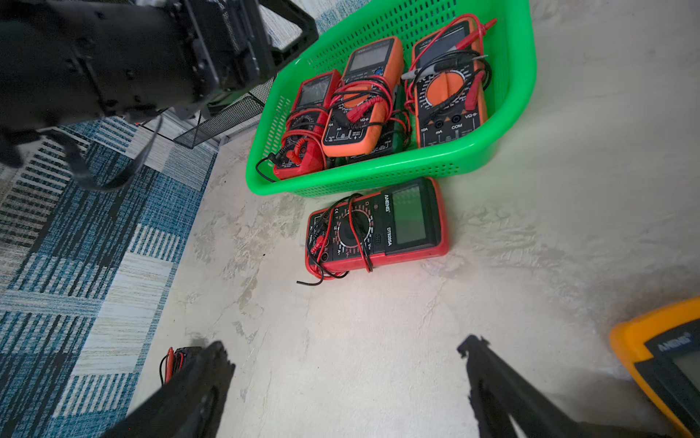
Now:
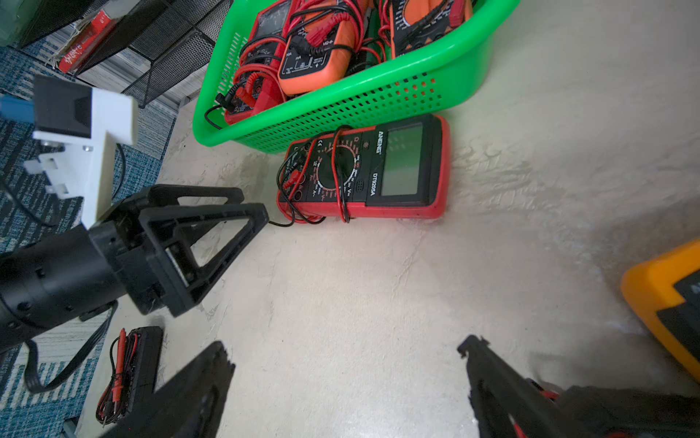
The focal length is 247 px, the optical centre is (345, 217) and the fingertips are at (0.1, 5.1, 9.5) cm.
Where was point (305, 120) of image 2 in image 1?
[344, 185]
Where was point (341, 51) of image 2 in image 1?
[375, 126]
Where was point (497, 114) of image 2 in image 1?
[507, 182]
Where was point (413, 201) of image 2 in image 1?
[424, 244]
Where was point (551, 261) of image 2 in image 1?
[554, 313]
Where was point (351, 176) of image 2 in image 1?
[368, 233]
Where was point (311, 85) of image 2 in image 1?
[350, 151]
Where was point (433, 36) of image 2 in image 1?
[451, 116]
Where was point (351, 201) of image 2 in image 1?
[372, 253]
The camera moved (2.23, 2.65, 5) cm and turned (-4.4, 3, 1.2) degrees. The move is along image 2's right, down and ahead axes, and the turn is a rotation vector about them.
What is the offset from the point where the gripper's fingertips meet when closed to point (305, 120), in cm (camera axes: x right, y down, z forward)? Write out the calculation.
In image 1: (344, 185)
Lens distortion: small, but non-square pixels can throw off triangulation
Depth by eye: about 26.4 cm
Right of the camera: about -4.3 cm
Down from the camera: about -9.6 cm
Offset = (right, down, depth) - fingertips = (-4.3, -9.6, 26.4) - (0.1, 5.1, 9.5) = (-4.4, -14.7, 16.9) cm
Would closing now pinch that exact spot? no
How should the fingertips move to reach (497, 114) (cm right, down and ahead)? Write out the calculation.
In image 1: (507, 182)
Lens distortion: small, but non-square pixels can throw off triangulation
Depth by eye: about 22.1 cm
Right of the camera: about 13.7 cm
Down from the camera: about -8.6 cm
Offset = (right, down, depth) - fingertips = (13.7, -8.6, 22.1) - (0.1, 5.1, 9.5) = (13.6, -13.7, 12.6) cm
Would closing now pinch that exact spot? no
